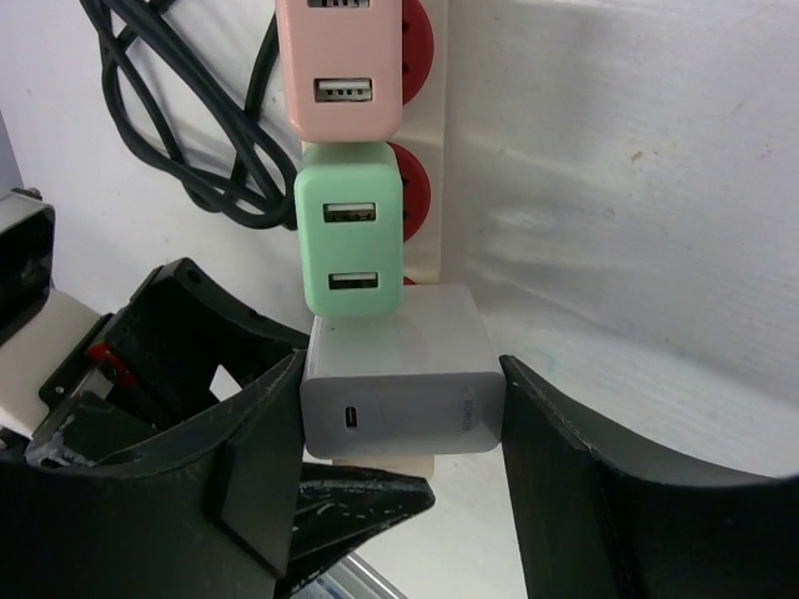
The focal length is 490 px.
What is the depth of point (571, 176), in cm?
15.8
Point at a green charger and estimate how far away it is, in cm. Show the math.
Location: (347, 187)
Edges: (299, 229), (402, 229)
Size in the image = 402 - 299 = 103 px
Real size ≈ 2.5 cm
Depth = focal length · real size / size in the image = 490 · 2.5 / 103 = 11.9 cm
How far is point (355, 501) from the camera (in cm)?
17.2
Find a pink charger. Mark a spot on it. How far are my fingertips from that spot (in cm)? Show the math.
Where the fingertips would meet: pixel (404, 366), depth ≈ 14.9 cm
Pink charger: pixel (340, 44), depth ≈ 10.5 cm
Ahead = object depth - fingertip depth = 10.5 - 14.9 = -4.4 cm
Right of the fingertips ≈ -1.4 cm
Down from the fingertips ≈ -7.5 cm
Total distance = √(ahead² + right² + down²) = √((-4.4)² + (-1.4)² + (-7.5)²) = 8.8 cm
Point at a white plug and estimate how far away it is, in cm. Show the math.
Location: (406, 381)
Edges: (305, 375), (499, 367)
Size in the image = √((499 - 305)² + (375 - 367)²) = 194 px
Real size ≈ 4.9 cm
Depth = focal length · real size / size in the image = 490 · 4.9 / 194 = 12.4 cm
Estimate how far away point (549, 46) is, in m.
0.147
